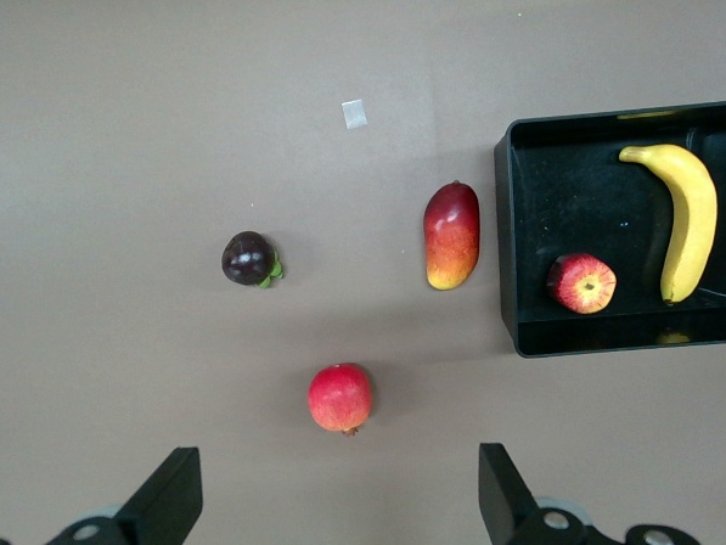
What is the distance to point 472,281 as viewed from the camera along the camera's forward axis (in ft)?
1.882

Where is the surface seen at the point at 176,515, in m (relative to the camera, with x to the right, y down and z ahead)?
(-0.052, 0.068, 0.132)

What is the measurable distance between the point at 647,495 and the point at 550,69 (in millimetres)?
554

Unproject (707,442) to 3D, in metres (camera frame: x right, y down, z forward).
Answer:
(0.442, 0.218, 0.589)

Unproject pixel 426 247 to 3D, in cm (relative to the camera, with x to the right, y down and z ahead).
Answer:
(7.2, -2.8, 53.6)

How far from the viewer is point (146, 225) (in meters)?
0.581

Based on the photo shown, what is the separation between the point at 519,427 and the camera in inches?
23.61

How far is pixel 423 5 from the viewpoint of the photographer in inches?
20.65

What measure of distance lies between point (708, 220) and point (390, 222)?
353mm

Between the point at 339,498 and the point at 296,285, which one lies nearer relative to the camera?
the point at 296,285

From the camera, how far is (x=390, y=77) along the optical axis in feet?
1.767

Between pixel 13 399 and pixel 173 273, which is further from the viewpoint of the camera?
pixel 13 399

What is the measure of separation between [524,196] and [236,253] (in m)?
0.339

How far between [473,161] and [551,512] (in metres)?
0.490

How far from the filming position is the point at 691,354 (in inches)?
22.62

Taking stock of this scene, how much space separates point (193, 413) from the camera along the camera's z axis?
24.37 inches

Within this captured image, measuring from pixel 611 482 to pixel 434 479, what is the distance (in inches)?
9.10

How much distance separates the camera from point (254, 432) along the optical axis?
0.619 m

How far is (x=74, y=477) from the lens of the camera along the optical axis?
0.643 metres

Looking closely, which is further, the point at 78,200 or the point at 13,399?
the point at 13,399

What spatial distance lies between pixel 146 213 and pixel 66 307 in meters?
0.165
